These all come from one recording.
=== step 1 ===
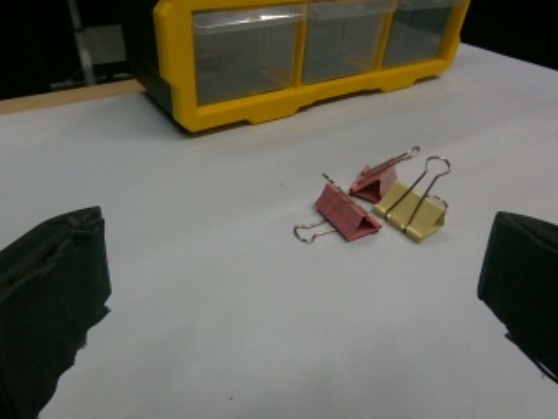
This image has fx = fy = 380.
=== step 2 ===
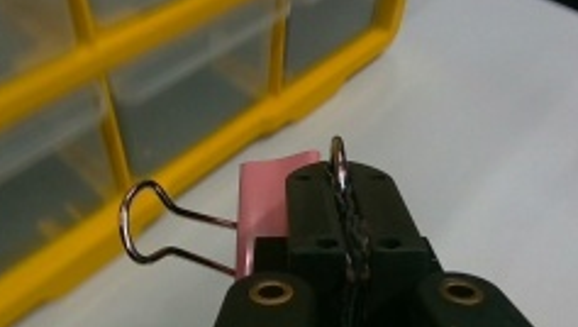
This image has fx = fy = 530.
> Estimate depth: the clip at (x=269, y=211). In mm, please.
119 mm
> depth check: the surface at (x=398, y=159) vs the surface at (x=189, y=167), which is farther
The surface at (x=398, y=159)
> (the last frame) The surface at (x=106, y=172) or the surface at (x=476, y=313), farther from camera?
The surface at (x=106, y=172)
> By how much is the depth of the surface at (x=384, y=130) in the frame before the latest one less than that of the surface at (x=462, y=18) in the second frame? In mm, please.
90 mm
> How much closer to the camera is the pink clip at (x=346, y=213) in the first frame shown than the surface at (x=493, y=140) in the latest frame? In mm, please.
118 mm
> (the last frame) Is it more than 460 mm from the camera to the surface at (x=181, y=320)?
No
